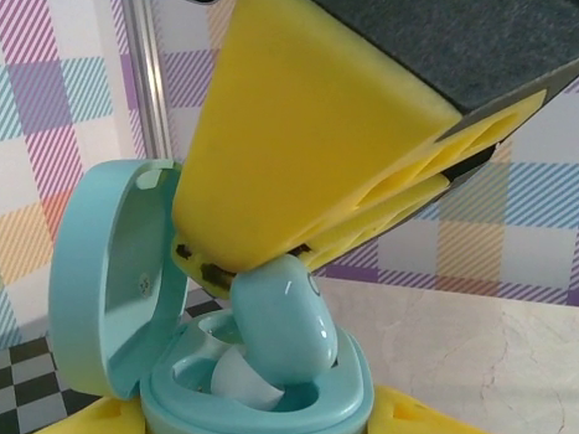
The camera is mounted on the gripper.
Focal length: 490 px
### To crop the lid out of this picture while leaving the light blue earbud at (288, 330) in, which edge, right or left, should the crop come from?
left

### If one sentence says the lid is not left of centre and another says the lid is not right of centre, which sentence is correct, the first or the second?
the second

